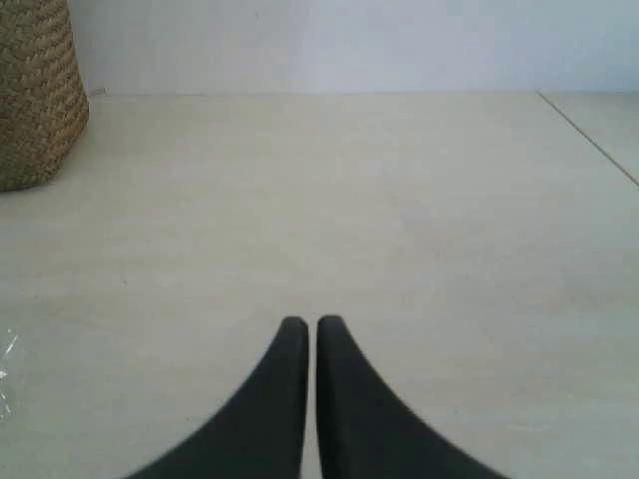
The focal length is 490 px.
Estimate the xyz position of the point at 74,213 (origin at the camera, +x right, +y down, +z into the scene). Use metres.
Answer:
(-0.217, -0.006, 0.443)

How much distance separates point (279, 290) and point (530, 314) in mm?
182

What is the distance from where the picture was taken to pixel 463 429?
0.928ft

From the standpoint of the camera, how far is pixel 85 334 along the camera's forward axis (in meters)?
0.333

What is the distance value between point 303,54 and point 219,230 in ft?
0.995

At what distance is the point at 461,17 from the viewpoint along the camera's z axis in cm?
60.9

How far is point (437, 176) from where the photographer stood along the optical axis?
0.505 metres

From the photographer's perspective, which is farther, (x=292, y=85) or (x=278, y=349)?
(x=292, y=85)

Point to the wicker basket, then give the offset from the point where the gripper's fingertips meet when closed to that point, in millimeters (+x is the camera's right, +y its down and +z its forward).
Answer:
(35,100), offset (-248, -137, 317)

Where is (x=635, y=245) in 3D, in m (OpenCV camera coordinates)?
(0.268, 0.022, 0.419)

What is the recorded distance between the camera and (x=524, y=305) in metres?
0.362

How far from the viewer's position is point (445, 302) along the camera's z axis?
0.362 metres

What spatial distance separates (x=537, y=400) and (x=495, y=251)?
0.139 metres

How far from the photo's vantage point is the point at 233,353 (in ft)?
1.056

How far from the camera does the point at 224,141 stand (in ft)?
1.831

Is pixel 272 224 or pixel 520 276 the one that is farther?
pixel 272 224

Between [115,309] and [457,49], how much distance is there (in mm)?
514

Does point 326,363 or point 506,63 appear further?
point 506,63
